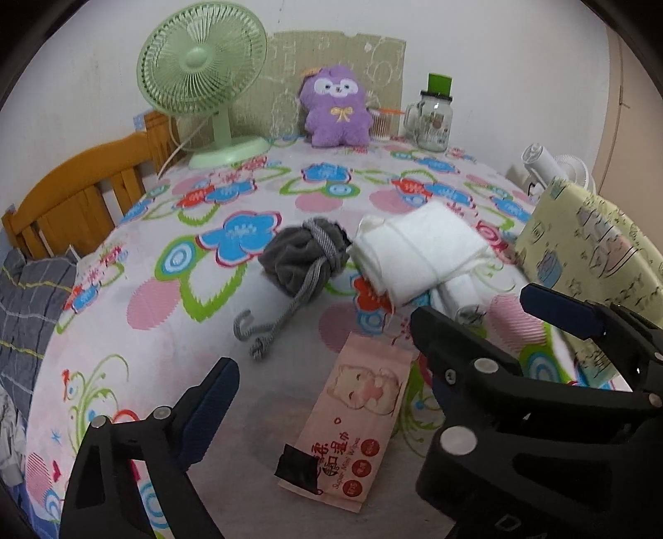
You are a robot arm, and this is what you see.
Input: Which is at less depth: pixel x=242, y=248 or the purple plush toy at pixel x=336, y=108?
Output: pixel x=242, y=248
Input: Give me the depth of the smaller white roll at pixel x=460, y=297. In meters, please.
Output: 0.152 m
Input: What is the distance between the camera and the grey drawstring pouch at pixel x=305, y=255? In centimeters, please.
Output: 16.1 cm
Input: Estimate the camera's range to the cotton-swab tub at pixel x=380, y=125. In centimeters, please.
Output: 47.7 cm
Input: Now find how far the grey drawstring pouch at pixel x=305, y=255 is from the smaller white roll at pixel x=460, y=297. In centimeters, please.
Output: 10.4 cm
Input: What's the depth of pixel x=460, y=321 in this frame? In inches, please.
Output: 6.1 in
